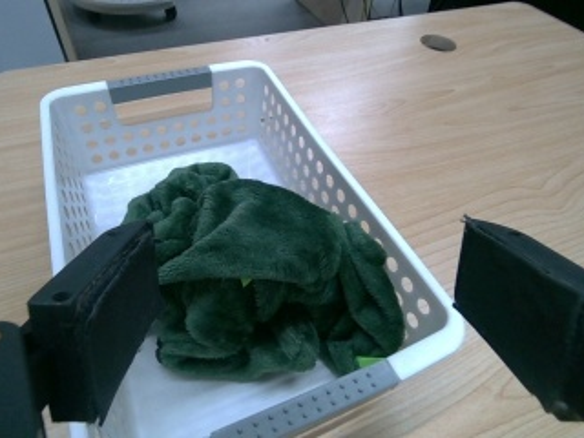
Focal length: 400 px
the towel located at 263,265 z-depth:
18.2 centimetres.
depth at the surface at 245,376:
22.3 centimetres.
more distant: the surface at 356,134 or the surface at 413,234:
The surface at 356,134.
